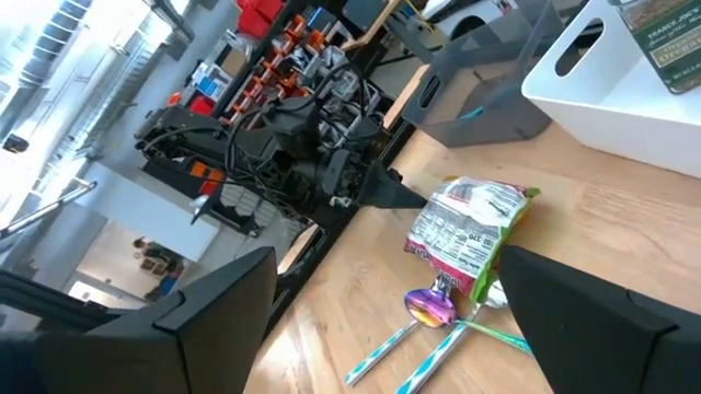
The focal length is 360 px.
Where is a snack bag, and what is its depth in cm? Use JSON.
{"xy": [471, 213], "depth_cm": 35.7}
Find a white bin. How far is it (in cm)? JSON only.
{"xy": [589, 108], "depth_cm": 24.6}
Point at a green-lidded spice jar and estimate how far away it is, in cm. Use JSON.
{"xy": [663, 21], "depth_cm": 24.3}
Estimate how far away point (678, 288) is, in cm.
21.8
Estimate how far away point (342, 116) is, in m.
2.29
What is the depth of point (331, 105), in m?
2.26
